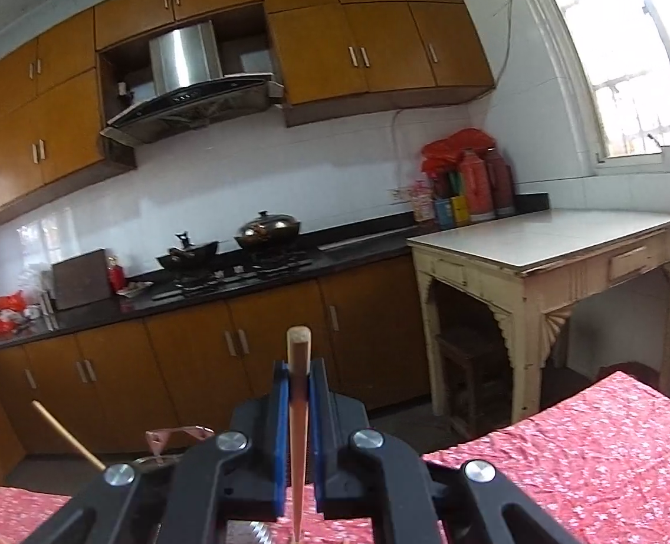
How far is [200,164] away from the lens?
5.694ft

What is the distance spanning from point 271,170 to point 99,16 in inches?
50.85

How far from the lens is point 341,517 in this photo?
6.6 centimetres

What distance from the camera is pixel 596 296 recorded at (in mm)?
1246

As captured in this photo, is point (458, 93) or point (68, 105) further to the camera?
point (458, 93)

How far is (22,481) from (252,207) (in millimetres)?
1926

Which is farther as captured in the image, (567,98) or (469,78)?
(469,78)

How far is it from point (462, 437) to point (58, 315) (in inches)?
80.54

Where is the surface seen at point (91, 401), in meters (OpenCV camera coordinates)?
(-1.082, 0.583, 1.287)

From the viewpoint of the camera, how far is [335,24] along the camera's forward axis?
1394mm

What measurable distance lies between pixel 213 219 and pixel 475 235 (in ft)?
4.192

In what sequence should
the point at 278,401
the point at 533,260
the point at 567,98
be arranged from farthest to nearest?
the point at 567,98 > the point at 533,260 > the point at 278,401

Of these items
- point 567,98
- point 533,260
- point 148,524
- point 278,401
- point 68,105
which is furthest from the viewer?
point 68,105

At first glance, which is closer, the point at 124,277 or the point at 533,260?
the point at 533,260

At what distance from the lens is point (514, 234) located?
3.177 ft

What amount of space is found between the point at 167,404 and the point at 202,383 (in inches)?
7.79

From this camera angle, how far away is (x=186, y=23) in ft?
4.325

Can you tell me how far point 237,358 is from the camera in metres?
1.357

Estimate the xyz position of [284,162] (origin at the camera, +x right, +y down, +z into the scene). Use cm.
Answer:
(-25.2, -56.6, 179.7)

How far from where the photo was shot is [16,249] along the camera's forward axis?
1615mm

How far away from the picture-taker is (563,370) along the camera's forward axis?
1.432m

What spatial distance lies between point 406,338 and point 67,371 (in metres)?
1.499

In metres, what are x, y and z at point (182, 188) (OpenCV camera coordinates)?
(-0.785, -0.443, 1.737)
